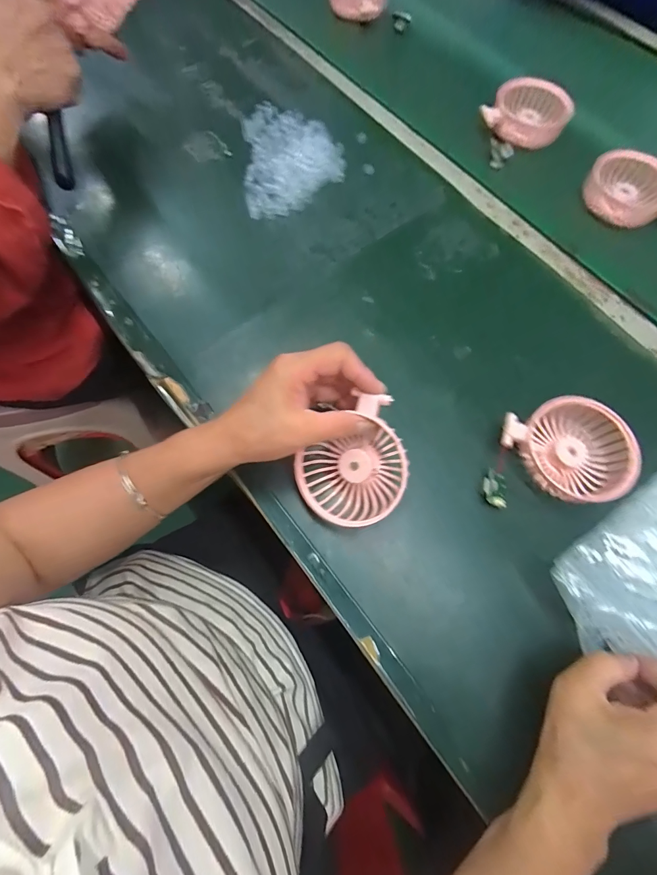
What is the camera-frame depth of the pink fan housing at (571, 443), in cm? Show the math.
Edges: (500, 444), (639, 444)
True span across the line of sight: about 12.1 cm
Span in the image = 639 - 500 = 139 px
Focal length: about 370 px
Depth = focal length * true span / span in the image = 370 * 12.1 / 139 = 32.2 cm
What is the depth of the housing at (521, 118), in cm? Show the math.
Edges: (556, 85), (501, 140)
True span across the line of sight: about 10.2 cm
Span in the image = sqrt((556 - 501)^2 + (140 - 85)^2) = 78 px
Depth = focal length * true span / span in the image = 370 * 10.2 / 78 = 48.4 cm
